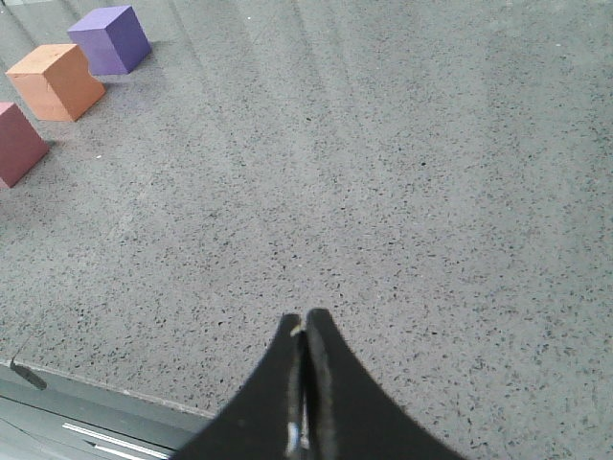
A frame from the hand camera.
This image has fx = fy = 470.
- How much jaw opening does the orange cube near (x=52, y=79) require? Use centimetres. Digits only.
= 8.2
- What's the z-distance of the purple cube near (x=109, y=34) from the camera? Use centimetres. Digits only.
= 56.1
